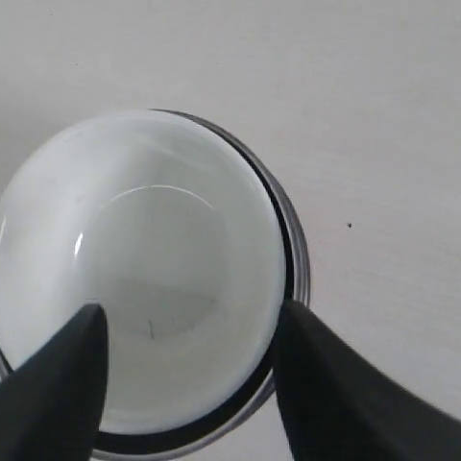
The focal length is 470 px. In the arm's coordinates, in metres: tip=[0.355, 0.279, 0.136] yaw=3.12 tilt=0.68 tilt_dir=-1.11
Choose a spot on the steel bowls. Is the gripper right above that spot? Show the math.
Steel bowls: at (302, 259)
Going straight down, the gripper lands at: (246, 333)
Offset right in the image ≈ 0.013 m
Offset up in the image ≈ 0.038 m
Image right, in the arm's axes = (cos(yaw), sin(yaw)) = (cos(3.12), sin(3.12)) = (-1.000, 0.022)
Image up, in the arm's axes = (-sin(yaw), cos(yaw)) = (-0.022, -1.000)
Move = offset right × image right + offset up × image up = 0.013 × (-1.000, 0.022) + 0.038 × (-0.022, -1.000) = (-0.014, -0.038) m
Target = tip + move = (0.355, 0.279) + (-0.014, -0.038) = (0.341, 0.241) m
Length of the move = √((-0.014)² + (-0.038)²) = 0.040 m
Lined up (within 0.02 m)? 0.040 ≥ 0.02, so no
